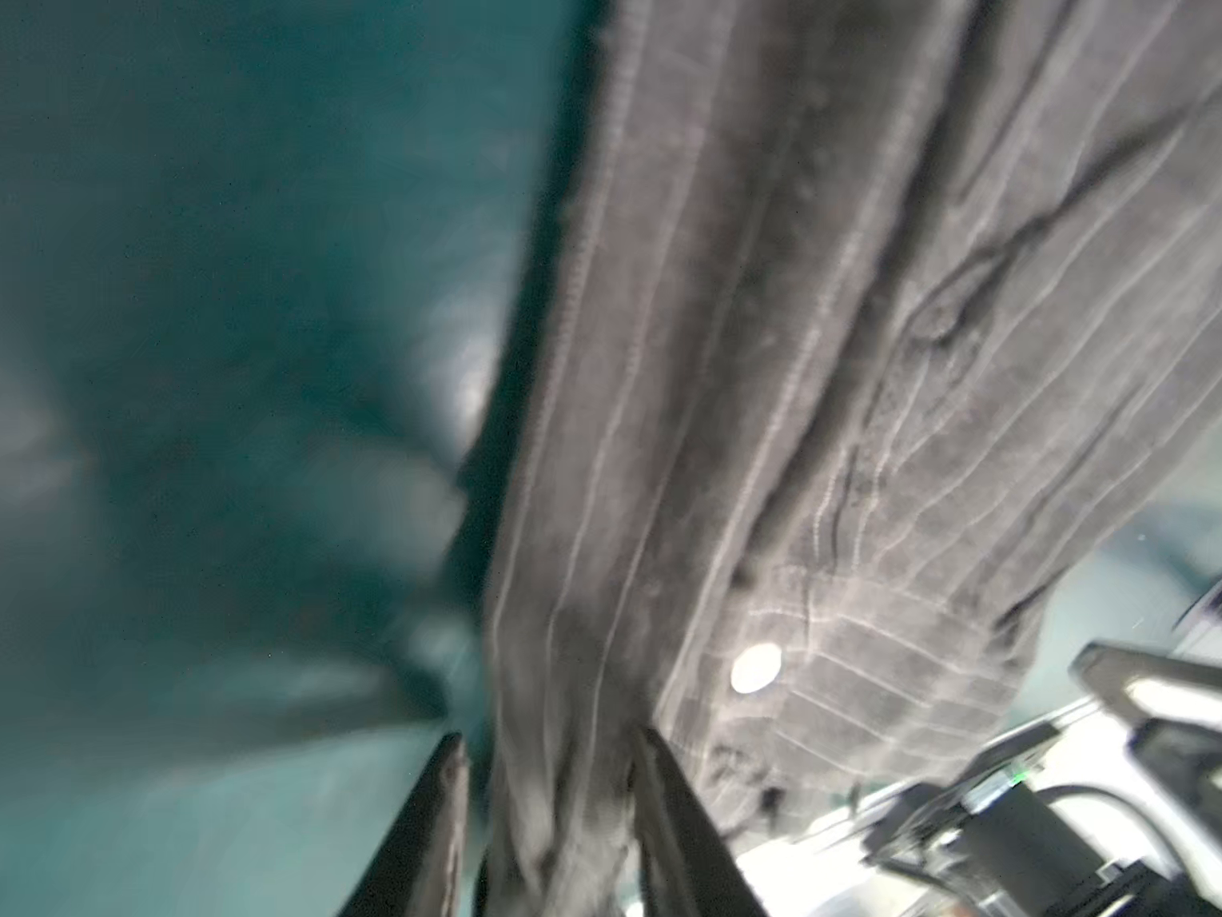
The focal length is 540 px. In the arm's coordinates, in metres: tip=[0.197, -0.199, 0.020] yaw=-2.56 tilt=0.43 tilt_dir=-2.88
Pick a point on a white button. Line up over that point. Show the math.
White button: at (757, 664)
Going straight down, the gripper lands at: (545, 778)
Offset right in the image ≈ 0.052 m
Offset up in the image ≈ -0.002 m
Image right, in the arm's axes = (cos(yaw), sin(yaw)) = (cos(-2.56), sin(-2.56)) = (-0.836, -0.549)
Image up, in the arm's axes = (-sin(yaw), cos(yaw)) = (0.549, -0.836)
Move = offset right × image right + offset up × image up = 0.052 × (-0.836, -0.549) + (-0.002) × (0.549, -0.836) = (-0.045, -0.027) m
Target = tip + move = (0.197, -0.199) + (-0.045, -0.027) = (0.152, -0.226) m
Length of the move = √((-0.045)² + (-0.027)²) = 0.052 m
Lined up to begin with (within 0.02 m)? 0.052 ≥ 0.02, so no
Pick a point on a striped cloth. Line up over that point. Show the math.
Striped cloth: at (943, 248)
Going straight down, the gripper lands at: (545, 778)
Offset right in the image ≈ 0.069 m
Offset up in the image ≈ 0.076 m
Image right, in the arm's axes = (cos(yaw), sin(yaw)) = (cos(-2.56), sin(-2.56)) = (-0.836, -0.549)
Image up, in the arm's axes = (-sin(yaw), cos(yaw)) = (0.549, -0.836)
Move = offset right × image right + offset up × image up = 0.069 × (-0.836, -0.549) + 0.076 × (0.549, -0.836) = (-0.016, -0.101) m
Target = tip + move = (0.197, -0.199) + (-0.016, -0.101) = (0.181, -0.300) m
Length of the move = √((-0.016)² + (-0.101)²) = 0.102 m
Lined up to begin with (within 0.02 m)? 0.102 ≥ 0.02, so no
